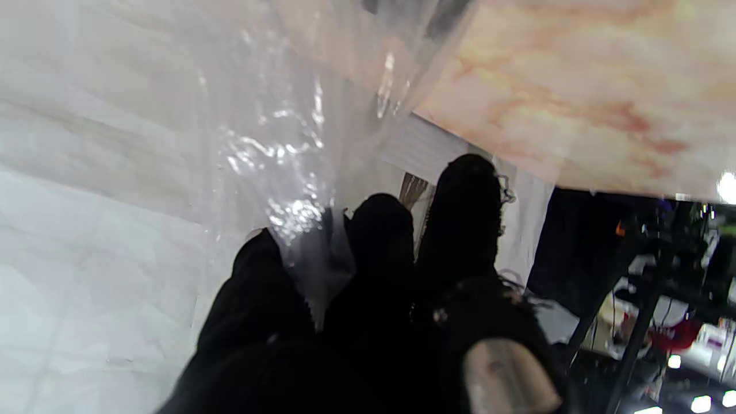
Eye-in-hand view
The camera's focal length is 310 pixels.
Tell which is farther away: the spot at (114, 157) or the spot at (559, 308). Answer in JSON. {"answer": "spot at (559, 308)"}
need distance the spot at (161, 69) to the spot at (633, 347)
Measure in cm. Answer in JSON. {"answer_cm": 124.8}
ok so the spot at (633, 347) and the spot at (467, 91), which one is further away from the camera in this shot
Answer in JSON. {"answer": "spot at (633, 347)"}
The spot at (467, 91) and the spot at (149, 302): distance? Measure in cm. Answer in JSON. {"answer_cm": 44.7}
From the camera, how far is the spot at (149, 302)? Measure in cm. Answer in JSON. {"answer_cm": 36.7}
Please report the distance between the lens and the spot at (73, 219). Measure in cm. Answer in JSON. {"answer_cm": 33.6}
